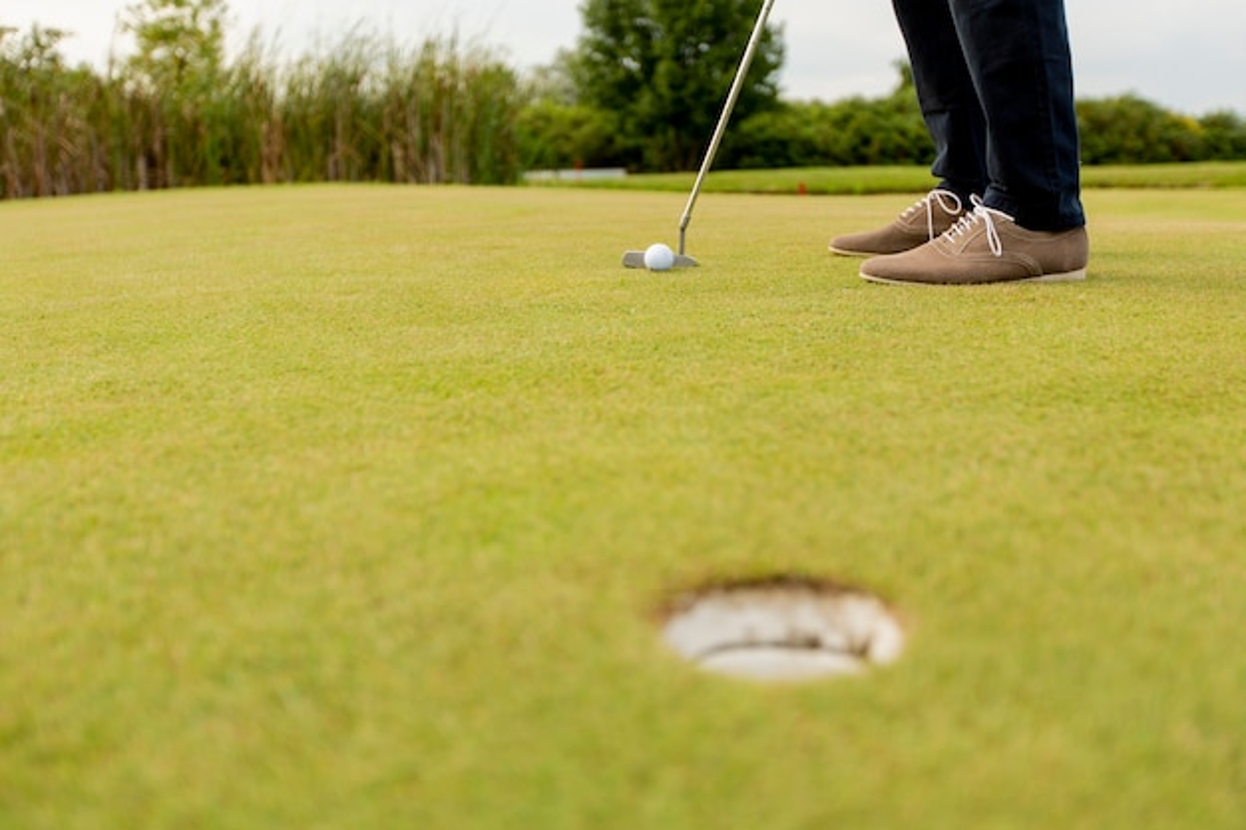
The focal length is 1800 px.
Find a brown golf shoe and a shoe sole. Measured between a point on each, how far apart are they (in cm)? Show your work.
Brown golf shoe: at (988, 255), depth ≈ 230.6 cm
Shoe sole: at (1006, 281), depth ≈ 231.0 cm
Gap in the image plane ≈ 4.0 cm
Depth gap = 231.0 - 230.6 = 0.4 cm
Total distance = √(gap in the image plane² + depth gap²) = √(4.0² + 0.4²) = 4.0 cm
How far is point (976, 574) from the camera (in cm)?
134.6
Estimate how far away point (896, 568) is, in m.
1.348
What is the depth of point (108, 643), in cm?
129.7
